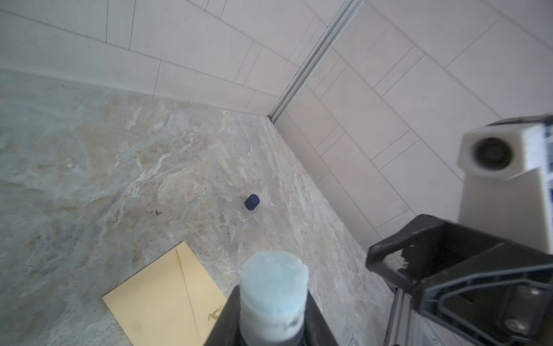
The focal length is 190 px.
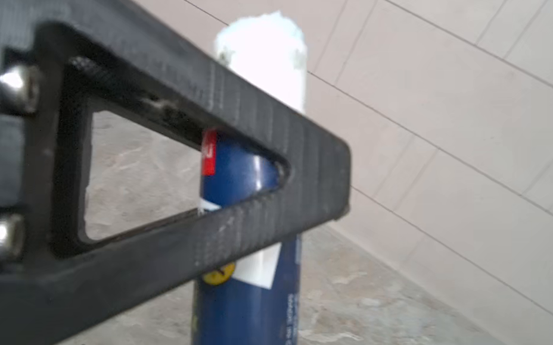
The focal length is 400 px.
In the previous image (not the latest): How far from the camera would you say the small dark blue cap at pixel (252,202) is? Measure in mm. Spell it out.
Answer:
Four hundred sixteen millimetres.
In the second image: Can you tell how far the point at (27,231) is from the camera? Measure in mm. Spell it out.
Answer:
Sixty millimetres.
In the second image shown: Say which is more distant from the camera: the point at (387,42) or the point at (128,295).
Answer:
The point at (387,42).
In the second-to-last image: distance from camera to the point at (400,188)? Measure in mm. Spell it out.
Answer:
Five hundred eighty-three millimetres.
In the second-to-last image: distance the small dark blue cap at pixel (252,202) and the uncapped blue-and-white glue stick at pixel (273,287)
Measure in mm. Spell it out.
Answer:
Three hundred fifty-four millimetres.
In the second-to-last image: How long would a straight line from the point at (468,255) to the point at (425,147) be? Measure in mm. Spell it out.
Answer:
Five hundred two millimetres.
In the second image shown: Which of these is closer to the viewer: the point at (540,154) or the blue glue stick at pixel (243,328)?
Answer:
The blue glue stick at pixel (243,328).
